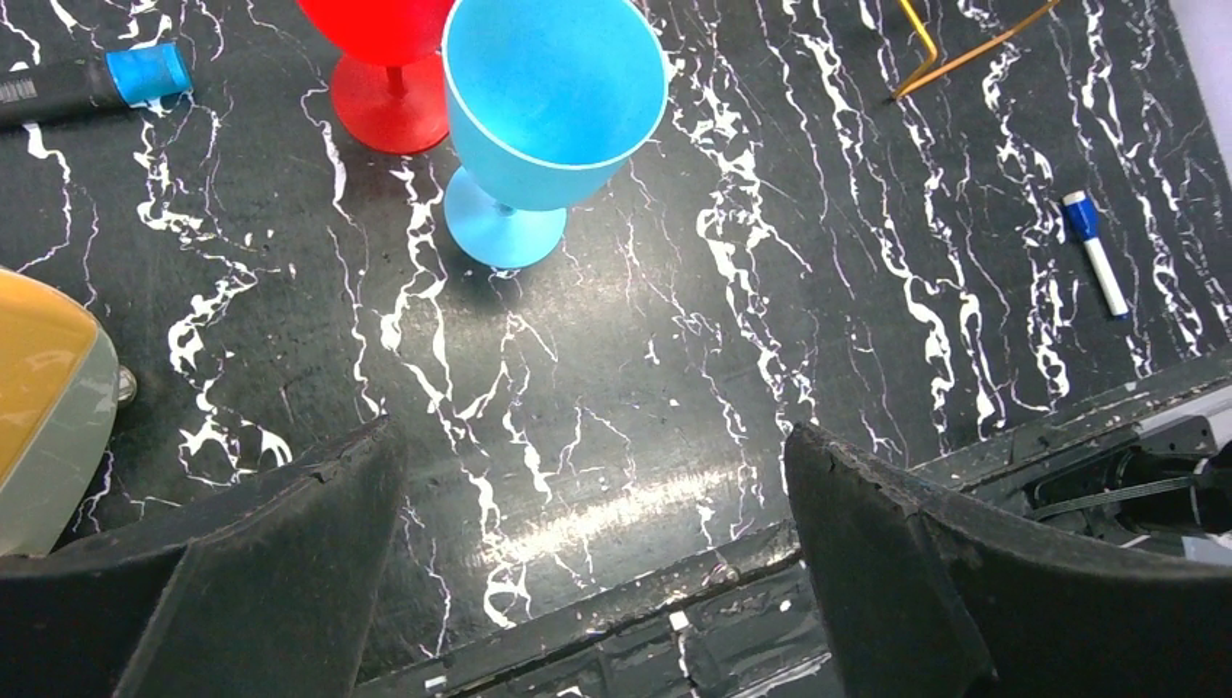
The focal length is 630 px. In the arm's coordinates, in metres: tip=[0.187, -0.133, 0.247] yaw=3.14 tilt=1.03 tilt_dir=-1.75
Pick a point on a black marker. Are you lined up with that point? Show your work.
Black marker: at (57, 90)
Spot straight below the gripper: (489, 434)
Offset right in the image ≈ -0.226 m
Offset up in the image ≈ 0.174 m
Image right, in the arm's axes = (cos(yaw), sin(yaw)) = (cos(3.14), sin(3.14)) = (-1.000, 0.002)
Image up, in the arm's axes = (-sin(yaw), cos(yaw)) = (-0.002, -1.000)
Move = offset right × image right + offset up × image up = -0.226 × (-1.000, 0.002) + 0.174 × (-0.002, -1.000) = (0.226, -0.174) m
Target = tip + move = (0.187, -0.133) + (0.226, -0.174) = (0.413, -0.307) m
Distance to move = √(0.226² + (-0.174)²) = 0.285 m
Lined up (within 0.02 m)? 0.285 ≥ 0.02, so no
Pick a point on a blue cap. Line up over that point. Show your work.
Blue cap: at (147, 69)
Spot straight below the gripper: (489, 434)
Offset right in the image ≈ -0.187 m
Offset up in the image ≈ 0.191 m
Image right, in the arm's axes = (cos(yaw), sin(yaw)) = (cos(3.14), sin(3.14)) = (-1.000, 0.002)
Image up, in the arm's axes = (-sin(yaw), cos(yaw)) = (-0.002, -1.000)
Move = offset right × image right + offset up × image up = -0.187 × (-1.000, 0.002) + 0.191 × (-0.002, -1.000) = (0.187, -0.191) m
Target = tip + move = (0.187, -0.133) + (0.187, -0.191) = (0.374, -0.324) m
Distance to move = √(0.187² + (-0.191)²) = 0.267 m
Lined up before moving (within 0.02 m)? 0.267 ≥ 0.02, so no
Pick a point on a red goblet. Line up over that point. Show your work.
Red goblet: at (387, 86)
Spot straight below the gripper: (489, 434)
Offset right in the image ≈ -0.067 m
Offset up in the image ≈ 0.205 m
Image right, in the arm's axes = (cos(yaw), sin(yaw)) = (cos(3.14), sin(3.14)) = (-1.000, 0.002)
Image up, in the arm's axes = (-sin(yaw), cos(yaw)) = (-0.002, -1.000)
Move = offset right × image right + offset up × image up = -0.067 × (-1.000, 0.002) + 0.205 × (-0.002, -1.000) = (0.067, -0.205) m
Target = tip + move = (0.187, -0.133) + (0.067, -0.205) = (0.254, -0.338) m
Distance to move = √(0.067² + (-0.205)²) = 0.216 m
Lined up before moving (within 0.02 m)? 0.216 ≥ 0.02, so no
